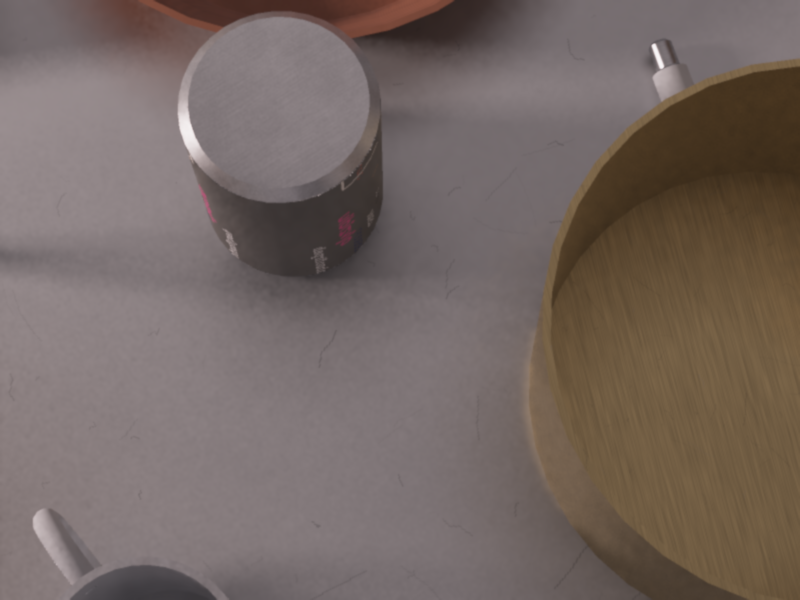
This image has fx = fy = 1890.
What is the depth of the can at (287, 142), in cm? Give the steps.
Actual size: about 7.1 cm
Edges: (195, 173), (380, 113)
Size in pixels = sqrt((380 - 195)^2 + (173 - 113)^2) = 194 px
Depth = focal length * actual size / size in pixels = 1890 * 7.1 / 194 = 69.2 cm
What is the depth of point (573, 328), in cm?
77.2
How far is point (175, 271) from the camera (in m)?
0.78
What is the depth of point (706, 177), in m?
0.79
